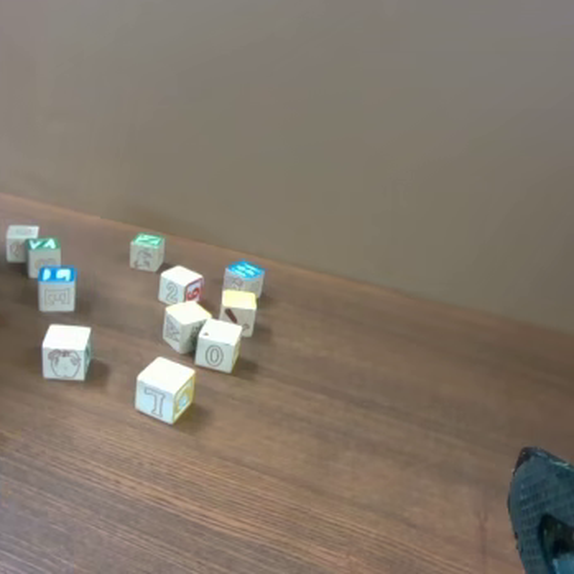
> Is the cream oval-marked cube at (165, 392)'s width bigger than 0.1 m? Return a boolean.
False
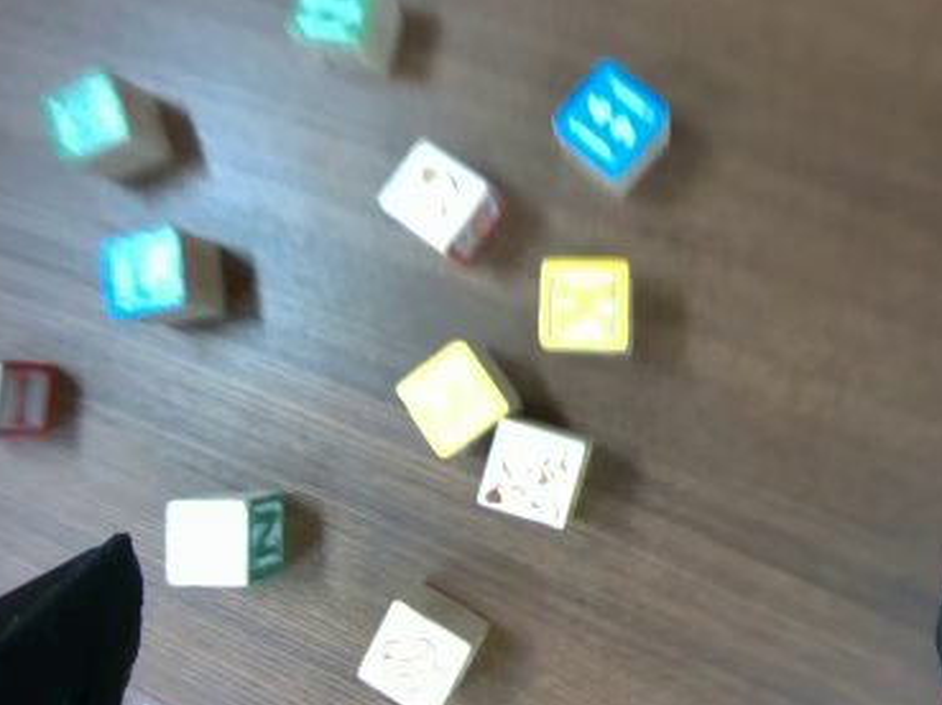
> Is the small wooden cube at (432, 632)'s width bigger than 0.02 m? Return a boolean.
True
